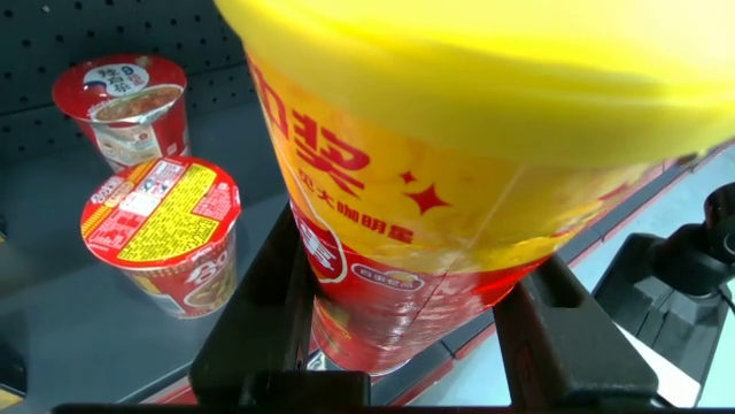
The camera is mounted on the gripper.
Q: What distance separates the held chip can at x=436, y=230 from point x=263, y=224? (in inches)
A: I'd say 13 in.
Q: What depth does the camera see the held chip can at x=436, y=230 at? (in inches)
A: Estimated at 2 in.
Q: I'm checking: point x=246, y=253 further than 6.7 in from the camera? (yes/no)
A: Yes.
